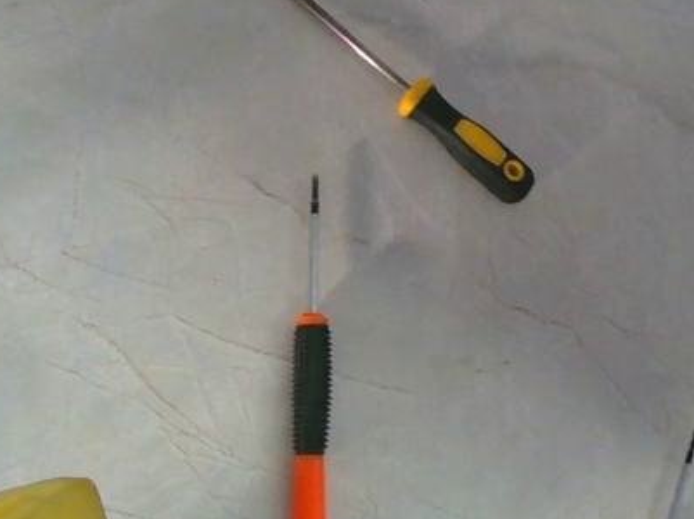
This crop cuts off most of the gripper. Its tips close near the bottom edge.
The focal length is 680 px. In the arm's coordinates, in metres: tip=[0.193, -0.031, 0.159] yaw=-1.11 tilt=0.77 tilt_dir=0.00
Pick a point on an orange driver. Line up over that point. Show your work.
Orange driver: pixel (308, 466)
Where the gripper would land: (265, 456)
Offset right in the image ≈ 0.012 m
Offset up in the image ≈ -0.003 m
Image right, in the arm's axes = (cos(yaw), sin(yaw)) = (cos(-1.11), sin(-1.11)) = (0.445, -0.896)
Image up, in the arm's axes = (-sin(yaw), cos(yaw)) = (0.896, 0.445)
Move = offset right · image right + offset up · image up = 0.012 · (0.445, -0.896) + (-0.003) · (0.896, 0.445) = (0.003, -0.012) m
Target = tip + move = (0.193, -0.031) + (0.003, -0.012) = (0.196, -0.043) m
Length of the move = √(0.003² + (-0.012)²) = 0.012 m
Lined up before the move (within 0.02 m)? 0.012 < 0.02, so yes
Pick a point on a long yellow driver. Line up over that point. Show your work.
Long yellow driver: pixel (464, 146)
Where the gripper would land: (265, 456)
Offset right in the image ≈ 0.067 m
Offset up in the image ≈ 0.112 m
Image right, in the arm's axes = (cos(yaw), sin(yaw)) = (cos(-1.11), sin(-1.11)) = (0.445, -0.896)
Image up, in the arm's axes = (-sin(yaw), cos(yaw)) = (0.896, 0.445)
Move = offset right · image right + offset up · image up = 0.067 · (0.445, -0.896) + 0.112 · (0.896, 0.445) = (0.130, -0.010) m
Target = tip + move = (0.193, -0.031) + (0.130, -0.010) = (0.323, -0.041) m
Length of the move = √(0.130² + (-0.010)²) = 0.130 m
Lined up before the move (within 0.02 m)? 0.130 ≥ 0.02, so no
